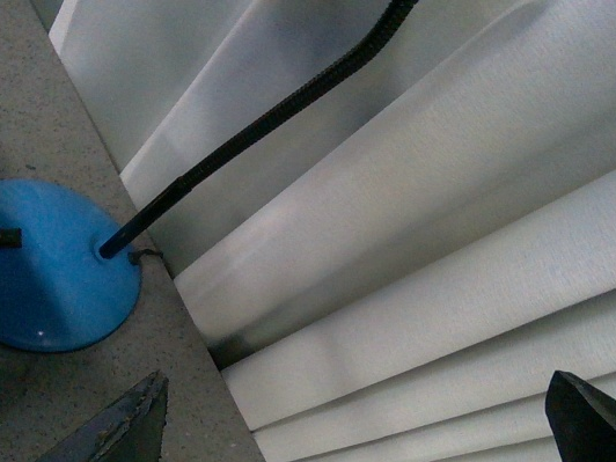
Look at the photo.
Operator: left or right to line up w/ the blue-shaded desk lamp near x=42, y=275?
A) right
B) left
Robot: B)
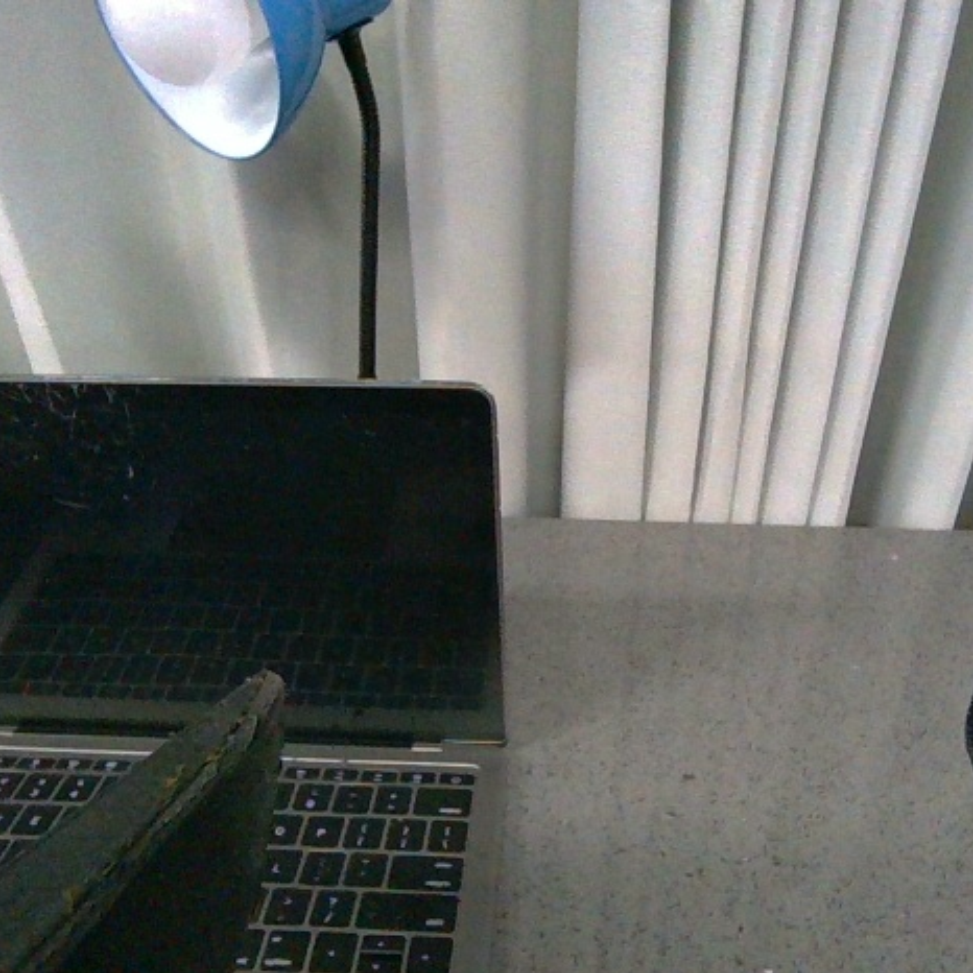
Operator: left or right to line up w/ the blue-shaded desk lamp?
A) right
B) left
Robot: B)
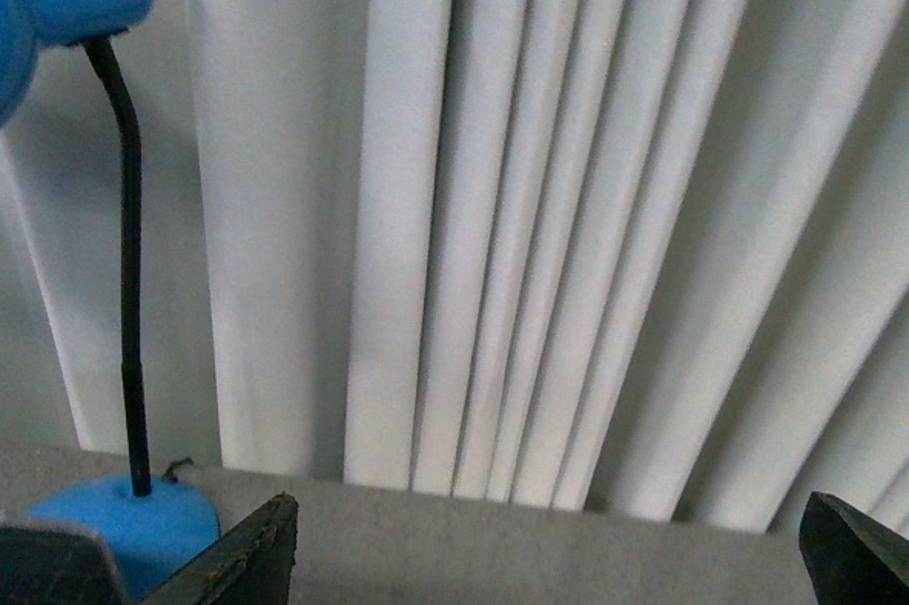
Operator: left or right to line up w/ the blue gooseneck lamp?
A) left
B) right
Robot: A)
